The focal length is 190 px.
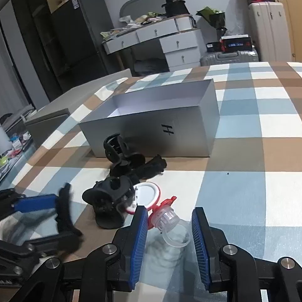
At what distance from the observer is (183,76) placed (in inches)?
21.77

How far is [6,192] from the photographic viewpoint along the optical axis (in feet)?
0.628

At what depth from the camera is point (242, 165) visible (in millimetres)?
185

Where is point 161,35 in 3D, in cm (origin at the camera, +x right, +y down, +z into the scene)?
(7.0, -106.3, 155.2)

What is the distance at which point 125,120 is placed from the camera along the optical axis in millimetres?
229

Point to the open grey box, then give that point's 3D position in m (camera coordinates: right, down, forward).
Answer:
[153, 130], at (0.002, -0.024, 0.222)

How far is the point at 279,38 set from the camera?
1121 millimetres

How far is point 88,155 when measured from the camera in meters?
0.322

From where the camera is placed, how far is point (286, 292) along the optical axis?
0.041 m

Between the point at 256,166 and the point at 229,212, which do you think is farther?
the point at 256,166

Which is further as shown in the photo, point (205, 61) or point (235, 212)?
point (205, 61)

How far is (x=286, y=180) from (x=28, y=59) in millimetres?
3290

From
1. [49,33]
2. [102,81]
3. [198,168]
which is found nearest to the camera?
[198,168]

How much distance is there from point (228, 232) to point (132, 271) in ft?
0.313

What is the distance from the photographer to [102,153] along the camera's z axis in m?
0.285

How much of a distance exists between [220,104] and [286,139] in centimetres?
14.9

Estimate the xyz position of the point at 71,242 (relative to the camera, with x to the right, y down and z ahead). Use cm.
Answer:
(-7.5, 8.2, 15.2)

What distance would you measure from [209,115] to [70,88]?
267.2 centimetres
